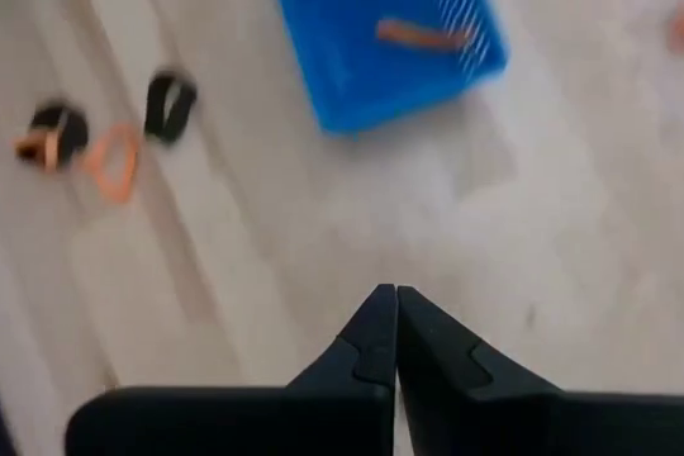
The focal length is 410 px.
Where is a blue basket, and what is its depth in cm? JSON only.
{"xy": [376, 80], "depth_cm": 29.2}
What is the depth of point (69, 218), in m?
0.31
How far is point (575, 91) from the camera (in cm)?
28.2
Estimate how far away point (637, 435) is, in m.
0.04
